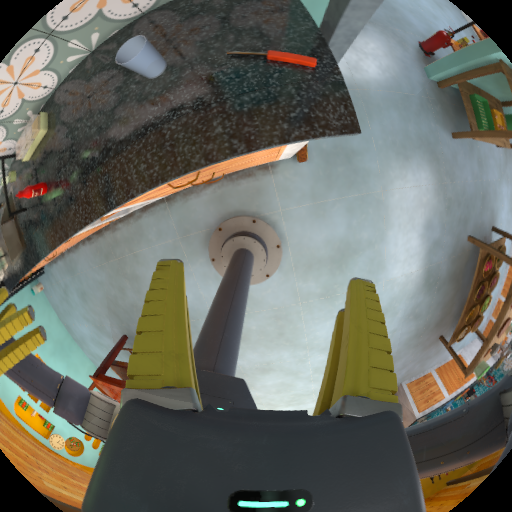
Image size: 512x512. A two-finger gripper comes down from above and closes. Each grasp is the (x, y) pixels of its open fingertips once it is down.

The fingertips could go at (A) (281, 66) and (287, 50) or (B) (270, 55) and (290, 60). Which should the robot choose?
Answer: A

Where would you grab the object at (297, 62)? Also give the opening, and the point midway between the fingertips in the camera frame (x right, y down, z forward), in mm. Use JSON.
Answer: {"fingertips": [[271, 66], [283, 48]], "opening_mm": 73, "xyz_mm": [52, -484, 290]}

